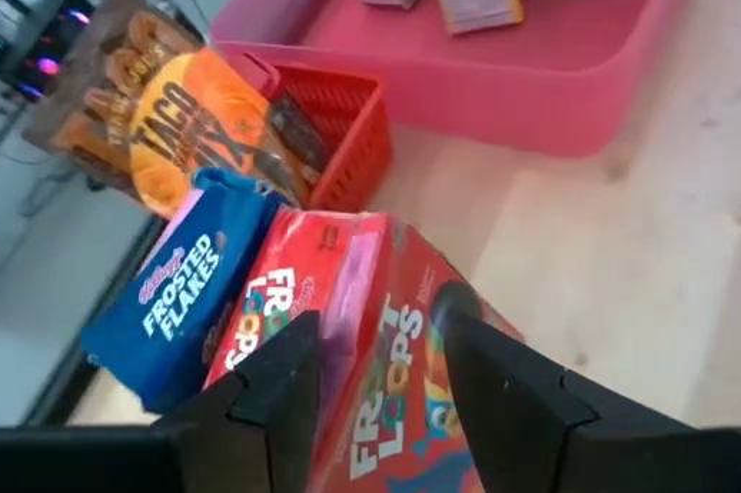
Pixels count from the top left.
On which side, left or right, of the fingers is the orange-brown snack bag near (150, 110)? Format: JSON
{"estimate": "left"}

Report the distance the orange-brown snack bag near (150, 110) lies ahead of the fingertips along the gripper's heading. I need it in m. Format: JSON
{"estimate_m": 0.118}

